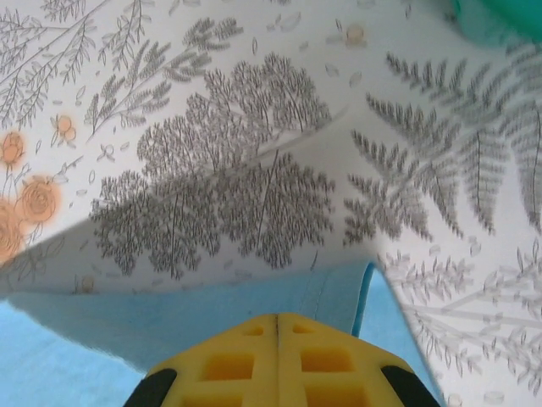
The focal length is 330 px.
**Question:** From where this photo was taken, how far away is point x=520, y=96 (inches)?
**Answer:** approx. 5.5 in

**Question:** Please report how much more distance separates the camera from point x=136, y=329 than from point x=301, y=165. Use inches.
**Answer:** approx. 1.1 in

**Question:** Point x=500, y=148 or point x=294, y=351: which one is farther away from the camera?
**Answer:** point x=500, y=148

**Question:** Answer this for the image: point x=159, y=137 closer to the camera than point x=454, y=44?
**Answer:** no

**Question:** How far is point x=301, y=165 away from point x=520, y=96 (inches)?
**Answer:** approx. 3.9 in

